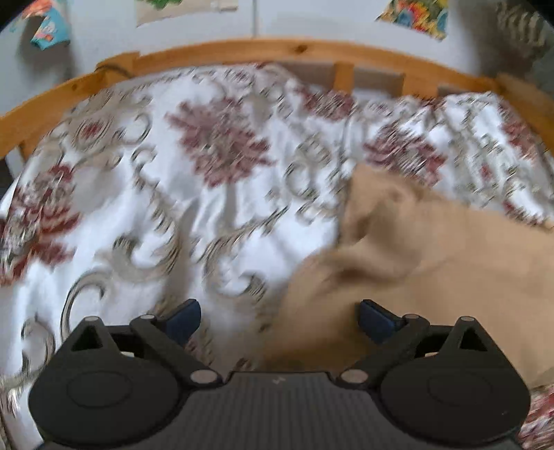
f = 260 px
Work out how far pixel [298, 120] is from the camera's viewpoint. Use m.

0.454 m

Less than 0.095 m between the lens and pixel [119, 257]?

no

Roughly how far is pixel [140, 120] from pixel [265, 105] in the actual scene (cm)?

24.1 cm

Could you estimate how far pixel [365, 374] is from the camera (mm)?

61 mm

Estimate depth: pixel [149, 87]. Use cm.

31.3 cm

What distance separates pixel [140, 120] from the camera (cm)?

27.6 cm

